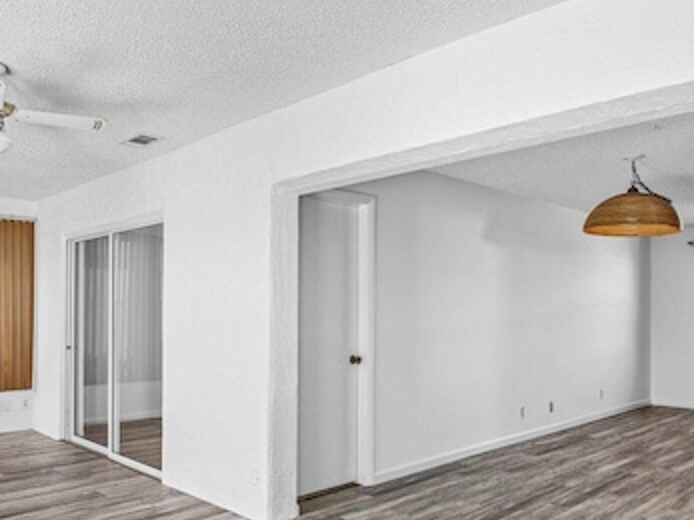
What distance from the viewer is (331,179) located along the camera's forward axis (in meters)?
3.66

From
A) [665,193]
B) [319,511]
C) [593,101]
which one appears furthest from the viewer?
[665,193]

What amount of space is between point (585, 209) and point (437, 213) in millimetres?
2951

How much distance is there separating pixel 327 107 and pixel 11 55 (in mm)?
1705

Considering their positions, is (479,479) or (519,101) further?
(479,479)

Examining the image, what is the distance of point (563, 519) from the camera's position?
13.6 ft

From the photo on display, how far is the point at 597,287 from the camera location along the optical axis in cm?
830

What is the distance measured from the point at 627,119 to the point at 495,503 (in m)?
2.85

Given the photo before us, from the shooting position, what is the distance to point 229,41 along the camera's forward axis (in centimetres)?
289

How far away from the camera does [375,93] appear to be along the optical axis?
3334 millimetres

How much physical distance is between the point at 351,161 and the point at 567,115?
1117 mm

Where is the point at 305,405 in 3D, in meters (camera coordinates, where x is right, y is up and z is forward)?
(-0.33, -1.08, 4.34)

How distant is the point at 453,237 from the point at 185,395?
2.89m

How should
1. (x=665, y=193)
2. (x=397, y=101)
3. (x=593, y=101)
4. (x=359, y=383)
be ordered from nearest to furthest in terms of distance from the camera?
(x=593, y=101) → (x=397, y=101) → (x=359, y=383) → (x=665, y=193)

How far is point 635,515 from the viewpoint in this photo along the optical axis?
432 cm

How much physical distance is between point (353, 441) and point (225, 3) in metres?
3.35

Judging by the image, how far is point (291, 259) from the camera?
3.94 meters

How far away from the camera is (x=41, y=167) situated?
4860mm

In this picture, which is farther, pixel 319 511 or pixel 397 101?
pixel 319 511

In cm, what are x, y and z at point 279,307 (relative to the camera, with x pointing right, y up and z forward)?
(-46, -31, 385)

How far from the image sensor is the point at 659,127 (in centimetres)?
458

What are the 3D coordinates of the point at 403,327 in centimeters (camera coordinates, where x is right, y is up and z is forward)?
(44, -59, 517)

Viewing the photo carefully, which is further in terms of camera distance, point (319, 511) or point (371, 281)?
point (371, 281)
